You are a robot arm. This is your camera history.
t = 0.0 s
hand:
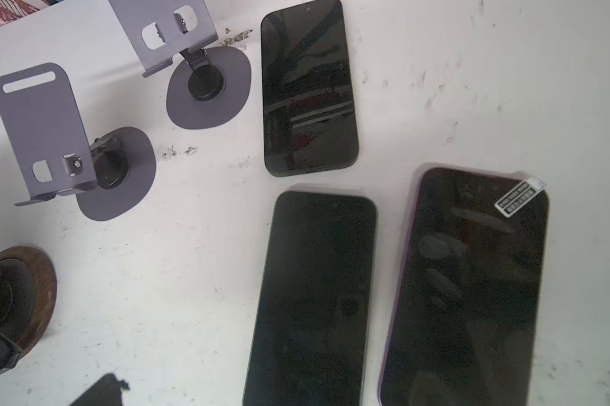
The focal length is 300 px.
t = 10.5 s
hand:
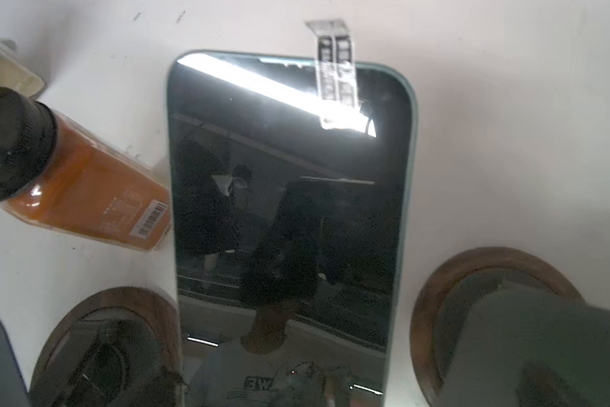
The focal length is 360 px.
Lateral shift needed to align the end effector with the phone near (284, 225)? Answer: Left by 1.8 centimeters
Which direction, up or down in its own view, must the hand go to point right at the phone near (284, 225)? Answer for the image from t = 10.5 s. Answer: Up
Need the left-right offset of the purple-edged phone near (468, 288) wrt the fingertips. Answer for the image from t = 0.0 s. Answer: Right by 11.9 centimeters
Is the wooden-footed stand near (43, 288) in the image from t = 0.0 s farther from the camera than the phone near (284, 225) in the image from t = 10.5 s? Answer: Yes
